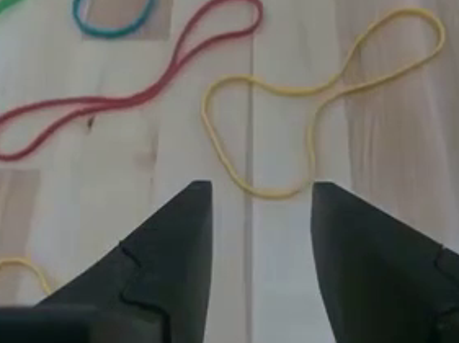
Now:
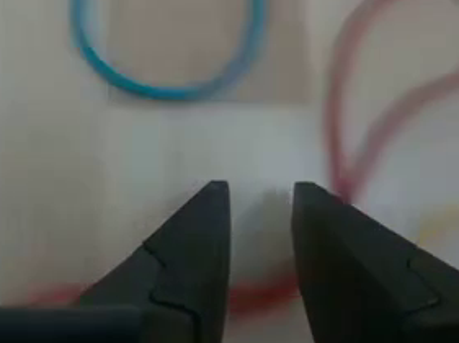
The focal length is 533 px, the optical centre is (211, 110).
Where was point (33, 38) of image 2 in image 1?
[56, 16]
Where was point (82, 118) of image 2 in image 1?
[71, 43]
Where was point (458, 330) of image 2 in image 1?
on the gripper
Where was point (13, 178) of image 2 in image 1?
[40, 63]
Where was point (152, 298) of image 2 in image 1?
on the gripper
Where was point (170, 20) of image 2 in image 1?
[113, 9]
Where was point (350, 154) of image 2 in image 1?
[183, 58]
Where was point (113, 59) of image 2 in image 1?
[87, 23]
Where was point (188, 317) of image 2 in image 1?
on the gripper
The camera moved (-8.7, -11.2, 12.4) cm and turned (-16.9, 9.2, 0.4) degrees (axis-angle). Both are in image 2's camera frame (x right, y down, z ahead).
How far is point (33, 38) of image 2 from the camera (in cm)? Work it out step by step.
Same point in image 1: (56, 16)
Lens distortion: small
With the camera's turn undone = (56, 16) rotated by (16.9, -9.2, -0.4) degrees = (-67, -172)
Parallax in y = -172 - 38 = -210 px
Pixels from centre = -172 - 110 = -282 px
Depth = (focal length · move down - pixels from centre · move ahead) / parallax = (533 · (-11.2) - (-282) · 12.4) / (-210) = (-5969.6 - (-3496.8)) / (-210) = -2472.8 / (-210) = 11.8 cm
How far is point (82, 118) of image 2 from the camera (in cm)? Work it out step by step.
Same point in image 1: (71, 43)
Lens distortion: small
With the camera's turn undone = (71, 43) rotated by (16.9, -9.2, -0.4) degrees = (-45, -137)
Parallax in y = -137 - 118 = -255 px
Pixels from centre = -137 - 110 = -247 px
Depth = (focal length · move down - pixels from centre · move ahead) / parallax = (533 · (-11.2) - (-247) · 12.4) / (-255) = (-5969.6 - (-3062.8)) / (-255) = -2906.8 / (-255) = 11.4 cm
